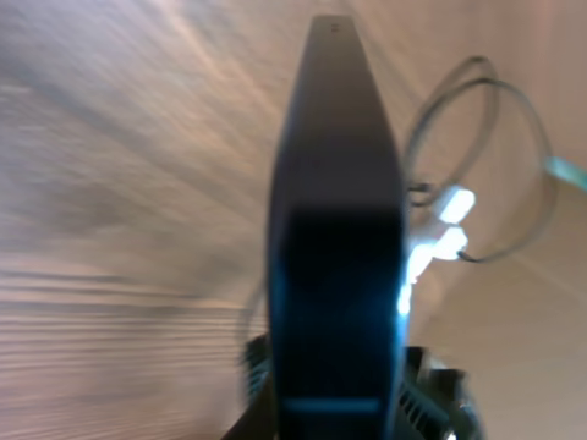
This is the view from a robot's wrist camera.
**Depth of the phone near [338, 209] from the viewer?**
4.4 cm.

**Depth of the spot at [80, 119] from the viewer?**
22.0 cm.

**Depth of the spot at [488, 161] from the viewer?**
61.8 cm.

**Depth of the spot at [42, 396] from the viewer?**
30.5 cm.

